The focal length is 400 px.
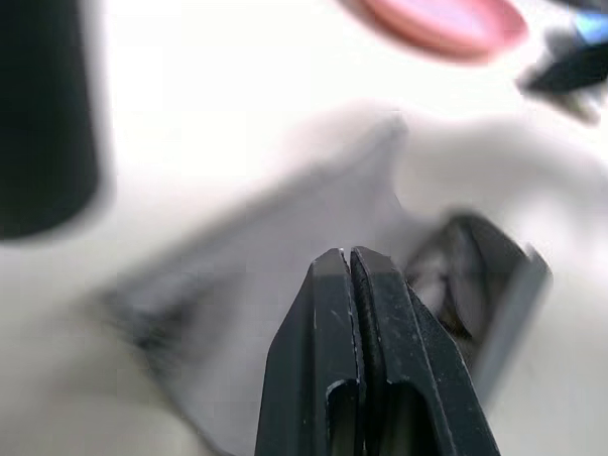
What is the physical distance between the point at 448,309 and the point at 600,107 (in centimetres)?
33.9

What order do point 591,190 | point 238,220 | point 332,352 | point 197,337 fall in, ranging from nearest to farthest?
point 332,352 < point 197,337 < point 238,220 < point 591,190

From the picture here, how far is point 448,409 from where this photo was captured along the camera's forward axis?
55 millimetres

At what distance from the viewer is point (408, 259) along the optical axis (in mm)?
190

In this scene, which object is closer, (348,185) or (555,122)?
(348,185)

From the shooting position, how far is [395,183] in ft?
0.747

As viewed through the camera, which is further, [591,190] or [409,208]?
[591,190]

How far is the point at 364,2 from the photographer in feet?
1.234

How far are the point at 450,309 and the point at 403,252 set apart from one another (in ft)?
0.134

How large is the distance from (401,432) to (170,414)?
3.75 inches

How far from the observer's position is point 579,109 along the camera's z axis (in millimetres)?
356

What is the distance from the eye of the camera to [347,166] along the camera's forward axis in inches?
8.85

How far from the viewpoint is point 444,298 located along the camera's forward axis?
168 mm

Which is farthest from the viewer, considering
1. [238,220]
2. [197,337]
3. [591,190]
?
[591,190]

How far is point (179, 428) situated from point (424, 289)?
11.1 cm

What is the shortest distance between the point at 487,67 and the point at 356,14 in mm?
130

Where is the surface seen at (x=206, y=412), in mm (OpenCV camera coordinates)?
(-32, 61, 131)

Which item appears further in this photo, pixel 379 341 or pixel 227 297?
pixel 227 297

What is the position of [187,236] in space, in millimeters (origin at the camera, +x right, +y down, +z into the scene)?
(-49, 4, 170)

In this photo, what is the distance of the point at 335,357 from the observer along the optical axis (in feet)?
0.197

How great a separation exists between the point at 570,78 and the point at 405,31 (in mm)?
197

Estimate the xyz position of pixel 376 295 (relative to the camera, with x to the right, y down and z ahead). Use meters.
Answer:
(0.013, 0.012, 0.070)

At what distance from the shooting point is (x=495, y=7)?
0.426 meters
